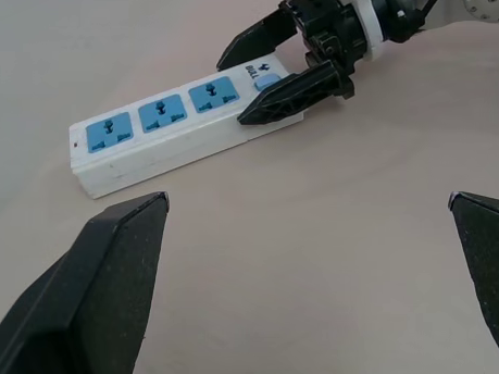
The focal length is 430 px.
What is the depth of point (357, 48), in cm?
29.6
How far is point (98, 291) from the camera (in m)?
0.065
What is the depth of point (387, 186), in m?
0.294
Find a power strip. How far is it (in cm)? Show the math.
Position in the image: (121, 147)
Edges: (71, 166), (253, 98)
Apparent size = sqrt((253 - 71)**2 + (166 - 98)**2) = 194 px
Physical size ~ 13.4 cm
Distance from the camera = focal length * physical size / apparent size = 430 * 13.4 / 194 = 29.7 cm
